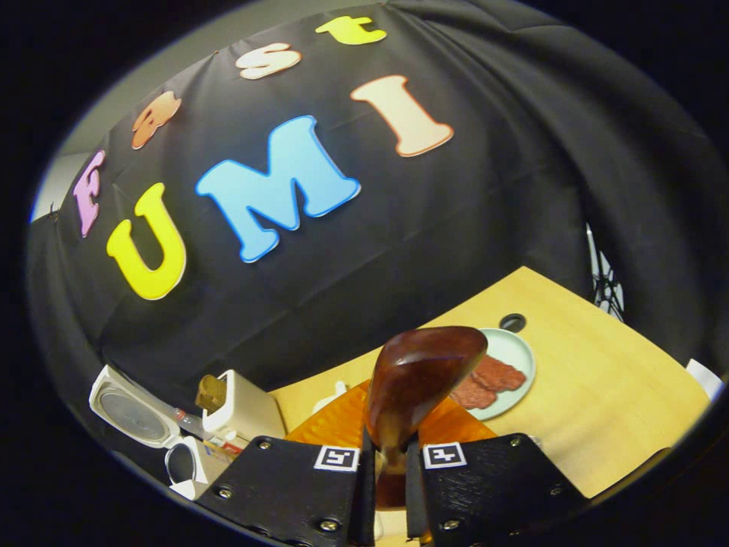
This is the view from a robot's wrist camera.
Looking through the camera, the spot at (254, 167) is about 19.9 inches away.
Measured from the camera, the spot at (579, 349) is 9.9 inches away.
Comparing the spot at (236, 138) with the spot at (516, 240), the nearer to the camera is the spot at (236, 138).
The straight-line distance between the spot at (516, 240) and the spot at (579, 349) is 16.7 inches.
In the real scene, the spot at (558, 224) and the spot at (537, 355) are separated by 18.3 inches, point to point.
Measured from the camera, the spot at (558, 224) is 20.3 inches away.
